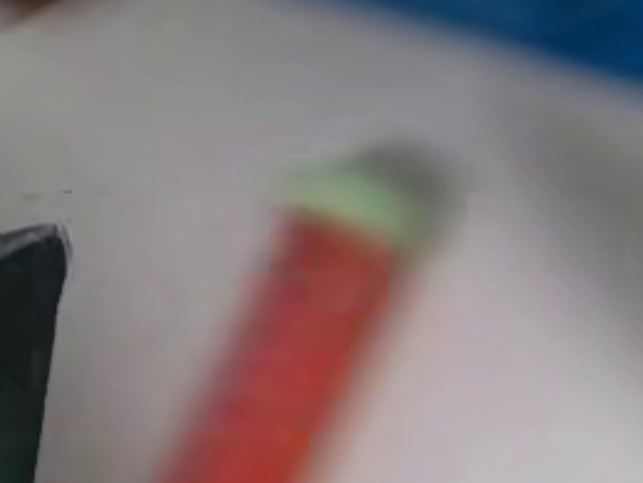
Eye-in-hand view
Query: How much farther than pixel (x=48, y=315) is pixel (x=325, y=239) from the camera?
Result: About 12.5 cm.
Query: depth check: pixel (x=40, y=139) beyond pixel (x=273, y=439)? Answer yes or no.
Result: Yes.
Query: Determine the distance from pixel (x=325, y=239) to pixel (x=621, y=246).
Result: About 6.5 cm.
Query: Could you check if pixel (x=570, y=70) is closer to the camera than 40 cm? Answer yes or no.
Result: Yes.
Query: Using depth, how far is pixel (x=570, y=70) from pixel (x=48, y=315)?
Result: About 15.8 cm.
Query: Give the depth of pixel (x=431, y=139) relative to the camera.
Result: About 23.0 cm.
